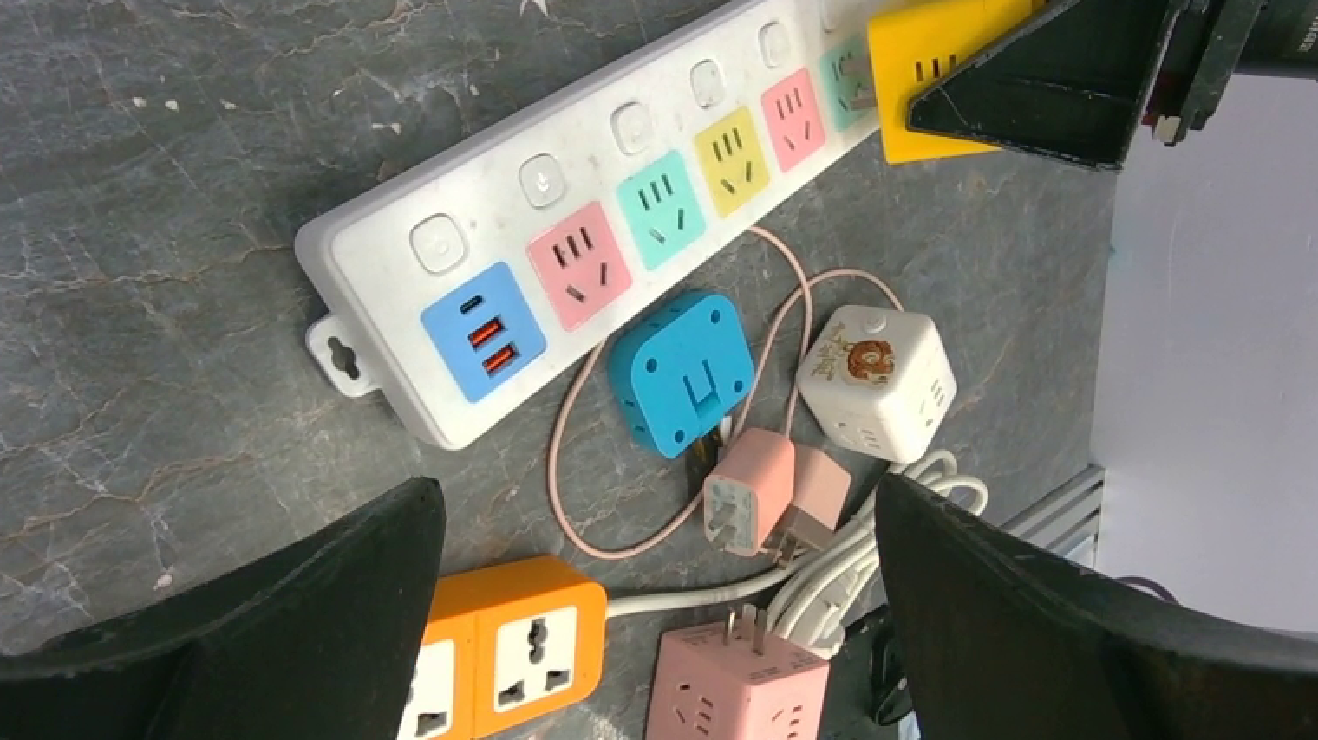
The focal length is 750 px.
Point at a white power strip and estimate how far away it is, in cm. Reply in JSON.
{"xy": [482, 267], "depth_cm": 23.1}
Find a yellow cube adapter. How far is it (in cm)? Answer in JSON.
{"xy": [942, 16], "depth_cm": 27.6}
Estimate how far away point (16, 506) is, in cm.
18.9
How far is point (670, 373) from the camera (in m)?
0.311
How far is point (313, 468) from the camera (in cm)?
23.7
